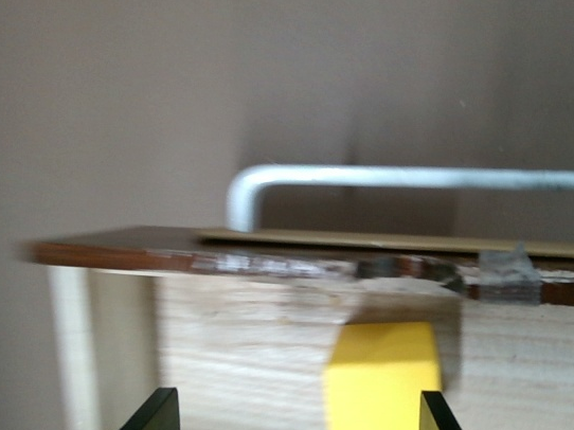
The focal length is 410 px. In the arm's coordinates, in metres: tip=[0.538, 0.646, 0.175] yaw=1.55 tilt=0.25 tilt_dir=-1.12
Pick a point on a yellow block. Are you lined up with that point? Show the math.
Yellow block: at (378, 371)
Spot straight below the gripper: (333, 338)
Gap right in the picture ≈ 0.028 m
Gap up in the picture ≈ 0.003 m
Picture right, in the arm's axes = (cos(yaw), sin(yaw)) = (cos(1.55), sin(1.55)) = (0.021, 1.000)
Picture up, in the arm's axes = (-sin(yaw), cos(yaw)) = (-1.000, 0.021)
Move = gap right × picture right + gap up × picture up = 0.028 × (0.021, 1.000) + 0.003 × (-1.000, 0.021) = (-0.002, 0.028) m
New position = tip + move = (0.538, 0.646) + (-0.002, 0.028) = (0.536, 0.674) m
Length of the move = √((-0.002)² + 0.028²) = 0.028 m
Lined up (within 0.02 m)? 0.028 ≥ 0.02, so no
